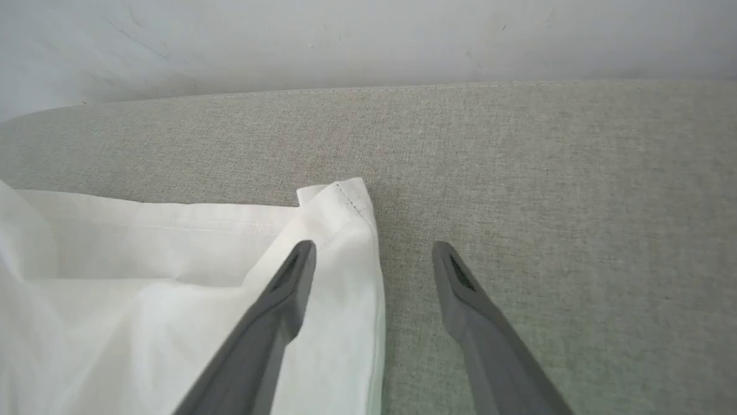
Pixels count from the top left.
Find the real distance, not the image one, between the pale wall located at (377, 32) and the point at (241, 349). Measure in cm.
~28.0 centimeters
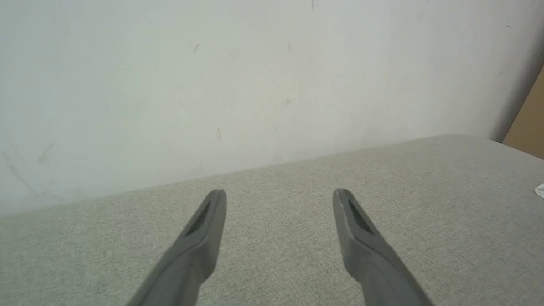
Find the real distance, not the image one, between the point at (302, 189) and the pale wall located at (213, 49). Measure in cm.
~23.6 centimeters
